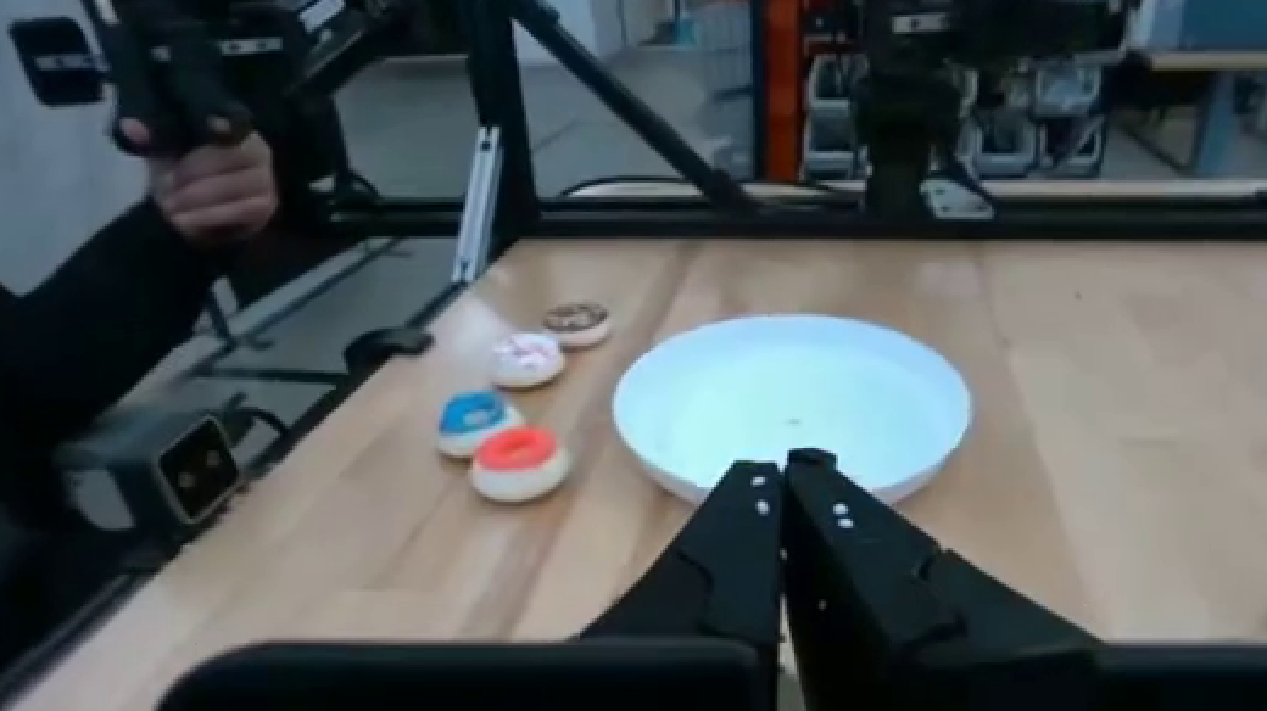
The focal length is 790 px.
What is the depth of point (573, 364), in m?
0.531
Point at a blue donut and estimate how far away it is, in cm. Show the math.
Position in the image: (478, 410)
Opposite edges: (442, 413), (505, 413)
Apparent size = 505 - 442 = 63 px
Physical size ≈ 3.7 cm
Depth = focal length * physical size / apparent size = 790 * 3.7 / 63 = 46.4 cm
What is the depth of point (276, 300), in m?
2.912
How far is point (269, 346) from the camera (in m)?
2.592
